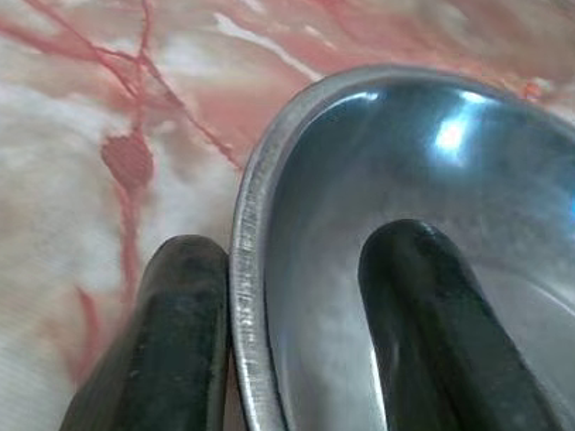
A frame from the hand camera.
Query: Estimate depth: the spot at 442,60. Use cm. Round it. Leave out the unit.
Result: 28
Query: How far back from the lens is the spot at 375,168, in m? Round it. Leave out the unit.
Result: 0.17
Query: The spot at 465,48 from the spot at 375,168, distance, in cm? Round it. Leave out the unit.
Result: 16
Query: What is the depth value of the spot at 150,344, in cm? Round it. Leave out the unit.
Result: 7
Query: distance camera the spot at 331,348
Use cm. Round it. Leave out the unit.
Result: 14
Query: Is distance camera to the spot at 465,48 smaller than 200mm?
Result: No.
